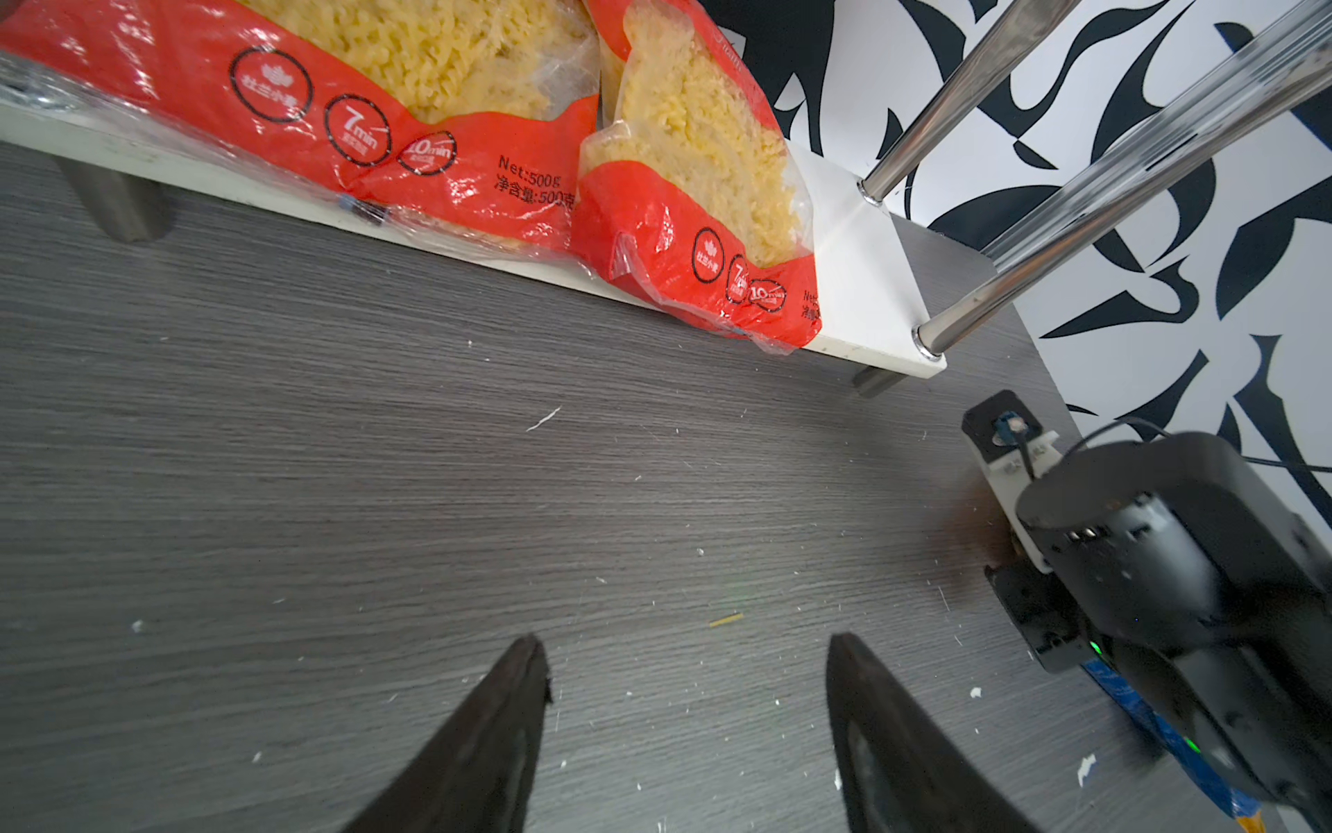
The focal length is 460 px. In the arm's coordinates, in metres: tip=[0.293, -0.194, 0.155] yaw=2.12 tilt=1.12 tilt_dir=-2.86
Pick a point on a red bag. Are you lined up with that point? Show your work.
Red bag: pixel (201, 62)
Where the gripper would land if lowered straight down: (523, 697)
Error right in the picture ~ -0.153 m
Error up in the picture ~ 0.156 m
Picture right, in the arm's axes = (cos(yaw), sin(yaw)) = (cos(2.12), sin(2.12)) = (-0.522, 0.853)
Picture up, in the arm's axes = (-sin(yaw), cos(yaw)) = (-0.853, -0.522)
Move = error right * picture right + error up * picture up = -0.153 * (-0.522, 0.853) + 0.156 * (-0.853, -0.522) = (-0.053, -0.212) m
New position = tip + move = (0.293, -0.194) + (-0.053, -0.212) = (0.240, -0.406) m
Distance to move = sqrt((-0.053)**2 + (-0.212)**2) = 0.219 m
Lined up (within 0.02 m)? 0.219 >= 0.02, so no
